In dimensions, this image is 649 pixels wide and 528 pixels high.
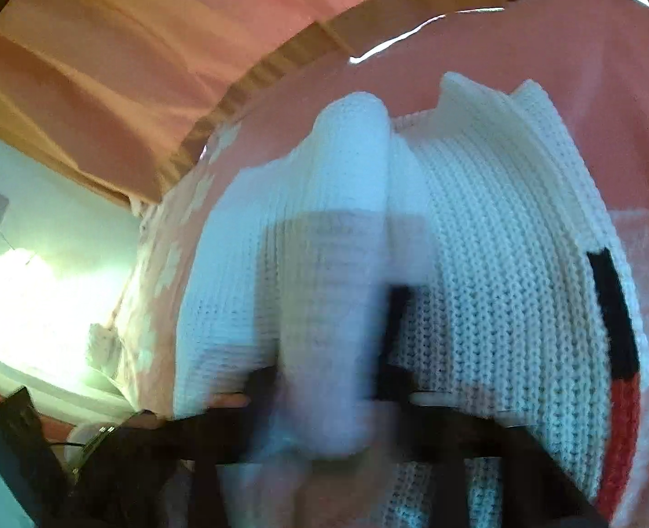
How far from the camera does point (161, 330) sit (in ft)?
1.219

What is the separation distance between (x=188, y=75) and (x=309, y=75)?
0.763 ft

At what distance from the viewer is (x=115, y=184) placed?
520 mm

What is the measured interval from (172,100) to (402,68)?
437mm

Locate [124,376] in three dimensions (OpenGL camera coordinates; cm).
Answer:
(-40.8, -22.4, -43.3)

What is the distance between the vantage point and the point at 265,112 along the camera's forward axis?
17.41 inches

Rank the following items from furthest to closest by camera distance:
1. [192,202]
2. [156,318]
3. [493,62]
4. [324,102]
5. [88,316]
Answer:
[88,316] → [192,202] → [156,318] → [324,102] → [493,62]

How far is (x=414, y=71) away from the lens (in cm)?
24.2

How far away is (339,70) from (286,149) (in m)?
0.155

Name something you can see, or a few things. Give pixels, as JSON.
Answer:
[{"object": "white knit", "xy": [509, 267]}, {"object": "bright lamp", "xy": [21, 313]}]

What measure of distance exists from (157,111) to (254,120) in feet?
0.714

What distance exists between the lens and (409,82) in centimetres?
23.9

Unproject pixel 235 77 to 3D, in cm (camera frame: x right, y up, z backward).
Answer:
(-16.5, 35.0, -42.5)

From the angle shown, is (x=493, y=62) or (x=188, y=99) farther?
(x=188, y=99)

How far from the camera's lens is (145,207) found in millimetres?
673

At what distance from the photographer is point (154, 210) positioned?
0.673 m

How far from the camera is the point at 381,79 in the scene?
272 mm

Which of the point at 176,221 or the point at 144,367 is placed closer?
the point at 144,367
